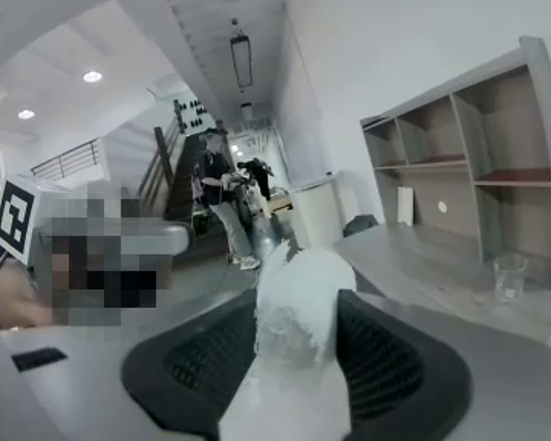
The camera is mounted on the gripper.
Operator: Please tell me whether pixel x=306, y=222 or pixel x=453, y=80 is farther from the camera. Reply in plain English.
Robot: Of the pair pixel x=306, y=222 and pixel x=453, y=80, the one farther out is pixel x=306, y=222.
Operator: So how far away from us is pixel x=244, y=103 in this picture (m)? Round it. Reply in plain English.
Robot: The distance from the camera to pixel x=244, y=103 is 4.5 m.
Operator: If I'm looking through this camera, how far away is pixel x=172, y=207 (m)? Round it. Reply in plain English.
Robot: Seen from the camera, pixel x=172, y=207 lies at a depth of 4.6 m.
Operator: What's the depth of pixel x=498, y=52 in this frame (m)? Round it. Reply in plain English.
Robot: The camera sees pixel x=498, y=52 at a depth of 0.4 m.
